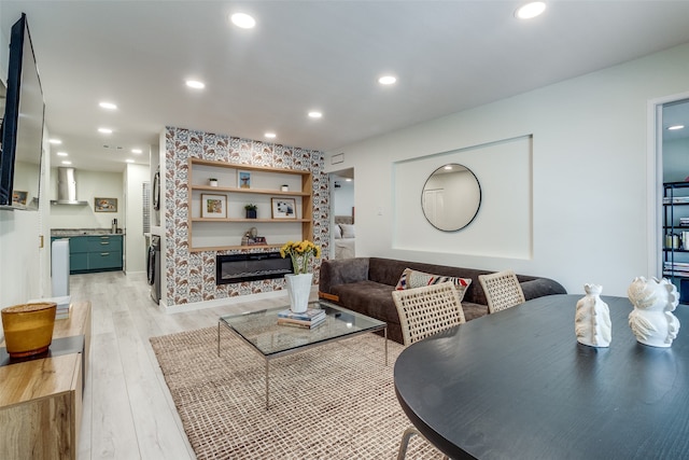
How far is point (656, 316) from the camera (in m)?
1.155
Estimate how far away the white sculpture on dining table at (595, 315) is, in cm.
119.0
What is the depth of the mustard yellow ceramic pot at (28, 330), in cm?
162.3
